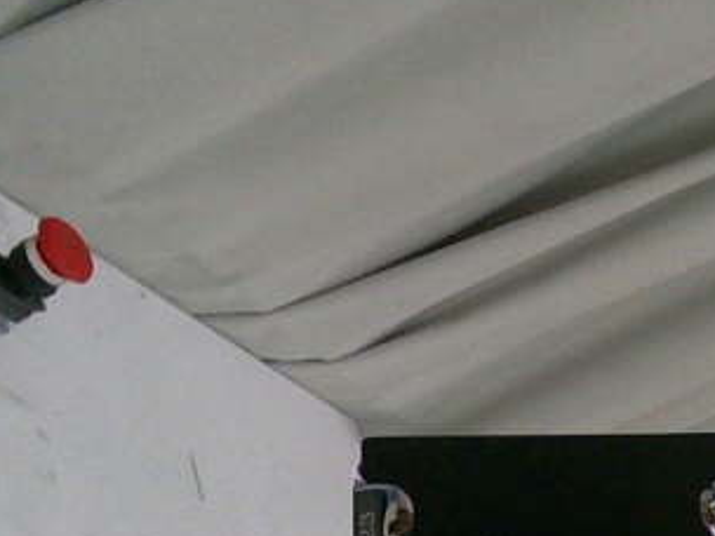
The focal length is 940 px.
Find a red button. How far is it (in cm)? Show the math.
Location: (62, 250)
Edges: (41, 228), (89, 276)
Apparent size = √((89 − 41)² + (276 − 228)²) = 68 px
True size ≈ 3.4 cm
Depth = focal length × true size / apparent size = 940 × 3.4 / 68 = 47.0 cm
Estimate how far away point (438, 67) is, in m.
0.570
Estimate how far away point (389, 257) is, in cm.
74.3
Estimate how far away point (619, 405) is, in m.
1.031
